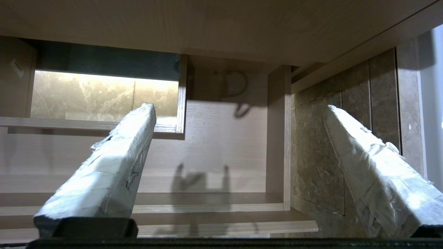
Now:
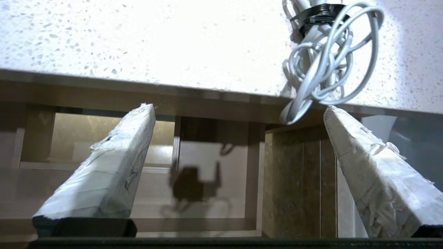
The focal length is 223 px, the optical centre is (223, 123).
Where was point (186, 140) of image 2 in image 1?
[193, 100]
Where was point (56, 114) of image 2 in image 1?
[36, 71]
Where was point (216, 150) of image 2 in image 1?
[230, 111]
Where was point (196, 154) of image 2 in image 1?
[206, 117]
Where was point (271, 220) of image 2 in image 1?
[297, 195]
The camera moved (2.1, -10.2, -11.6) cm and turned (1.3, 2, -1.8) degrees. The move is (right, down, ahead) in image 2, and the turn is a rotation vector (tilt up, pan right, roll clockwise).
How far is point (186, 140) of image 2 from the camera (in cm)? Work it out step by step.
Match in image 1: (193, 100)
Lens distortion: small
Without the rotation = (193, 100) rotated by (-1.3, -2, 1.8) degrees = (186, 104)
Disparity in y = 104 - 140 = -36 px
Pixels from centre = 104 - 123 = -19 px
Depth = (focal length · move down - pixels from centre · move ahead) / disparity = (223 · (-10.2) - (-19) · (-11.6)) / (-36) = (-2274.6 - 220.4) / (-36) = -2495 / (-36) = 69.3 cm
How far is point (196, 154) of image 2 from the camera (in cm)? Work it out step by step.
Match in image 1: (206, 117)
Lens distortion: small
Without the rotation = (206, 117) rotated by (-1.3, -2, 1.8) degrees = (198, 121)
Disparity in y = 121 - 154 = -33 px
Pixels from centre = 121 - 123 = -2 px
Depth = (focal length · move down - pixels from centre · move ahead) / disparity = (223 · (-10.2) - (-2) · (-11.6)) / (-33) = (-2274.6 - 23.2) / (-33) = -2297.8 / (-33) = 69.6 cm
